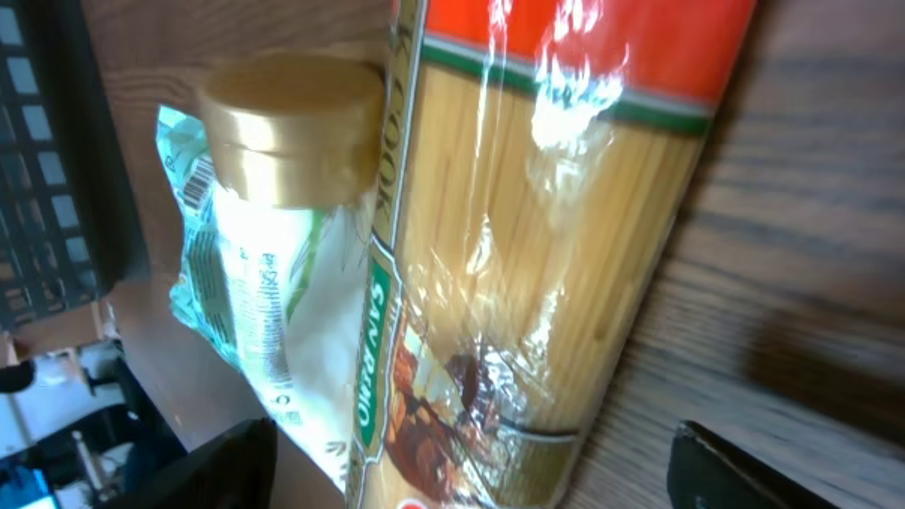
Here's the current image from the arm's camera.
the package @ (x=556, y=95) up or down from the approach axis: up
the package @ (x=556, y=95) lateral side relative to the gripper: right
